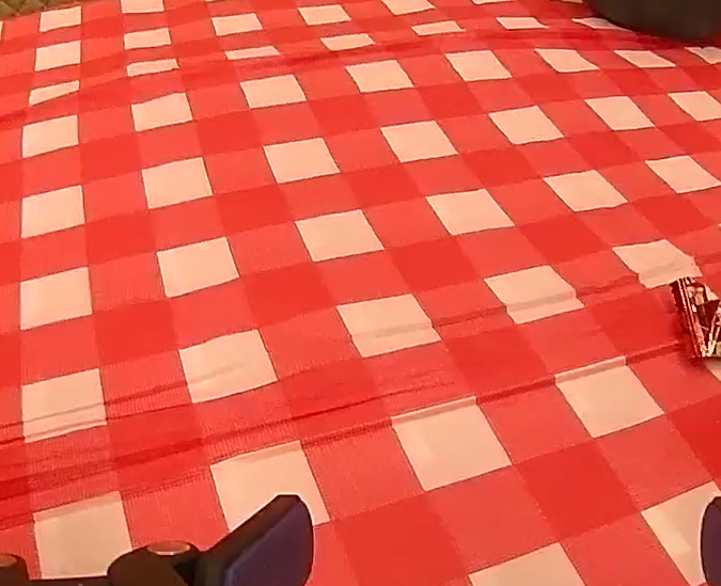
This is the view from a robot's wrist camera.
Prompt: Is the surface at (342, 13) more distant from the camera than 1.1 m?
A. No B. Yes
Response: A

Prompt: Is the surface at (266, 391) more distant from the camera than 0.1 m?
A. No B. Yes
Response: B

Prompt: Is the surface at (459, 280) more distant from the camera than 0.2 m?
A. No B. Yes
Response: B

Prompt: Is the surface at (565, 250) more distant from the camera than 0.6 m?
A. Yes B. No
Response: B

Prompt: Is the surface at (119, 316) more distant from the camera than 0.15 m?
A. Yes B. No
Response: A

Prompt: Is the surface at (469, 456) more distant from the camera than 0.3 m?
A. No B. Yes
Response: A

